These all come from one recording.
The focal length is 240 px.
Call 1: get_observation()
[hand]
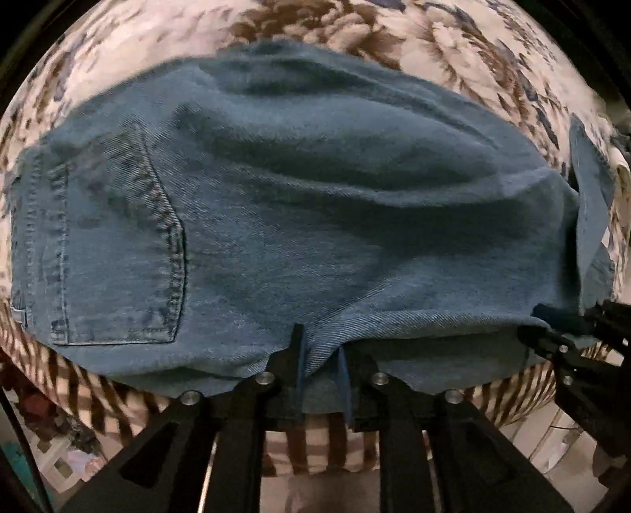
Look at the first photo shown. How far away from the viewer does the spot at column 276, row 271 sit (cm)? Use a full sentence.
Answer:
Relative to the camera, the spot at column 276, row 271 sits at a depth of 11 cm.
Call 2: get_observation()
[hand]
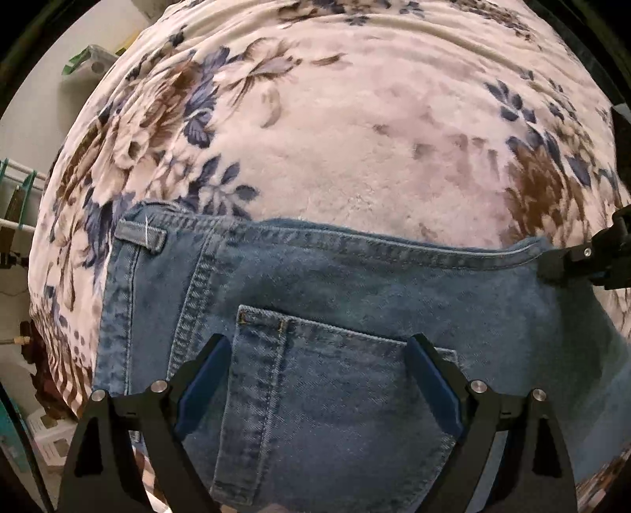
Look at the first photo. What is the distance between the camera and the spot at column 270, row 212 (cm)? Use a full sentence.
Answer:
The spot at column 270, row 212 appears at a camera distance of 11 cm.
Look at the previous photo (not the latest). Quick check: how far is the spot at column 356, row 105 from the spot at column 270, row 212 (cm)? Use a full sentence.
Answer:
Measured in 3D, the distance from the spot at column 356, row 105 to the spot at column 270, row 212 is 7 cm.
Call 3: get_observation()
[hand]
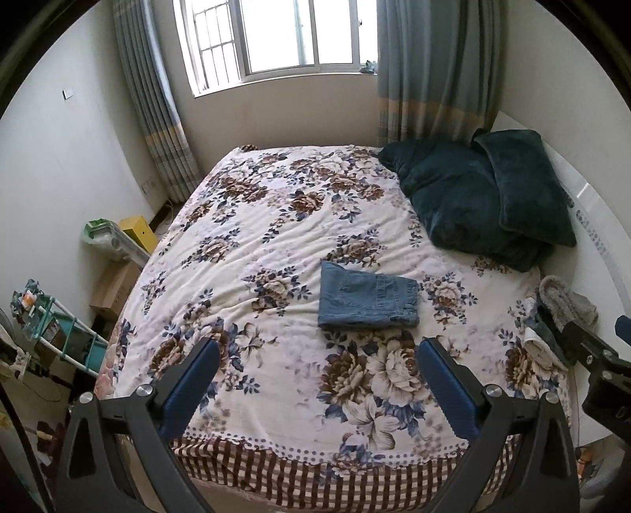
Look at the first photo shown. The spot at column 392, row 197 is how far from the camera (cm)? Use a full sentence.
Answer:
The spot at column 392, row 197 lies at roughly 11 cm from the camera.
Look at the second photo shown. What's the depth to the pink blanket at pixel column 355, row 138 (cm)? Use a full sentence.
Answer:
Relative to the camera, the pink blanket at pixel column 355, row 138 sits at a depth of 17 cm.
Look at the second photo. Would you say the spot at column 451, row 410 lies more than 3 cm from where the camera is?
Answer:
yes
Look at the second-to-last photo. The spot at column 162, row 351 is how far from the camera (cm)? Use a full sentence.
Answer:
The estimated depth of the spot at column 162, row 351 from the camera is 13 cm.
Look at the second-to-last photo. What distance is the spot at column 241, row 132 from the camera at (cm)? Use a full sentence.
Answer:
Measured from the camera, the spot at column 241, row 132 is 18 cm away.
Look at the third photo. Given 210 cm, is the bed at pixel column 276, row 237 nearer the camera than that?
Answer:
yes
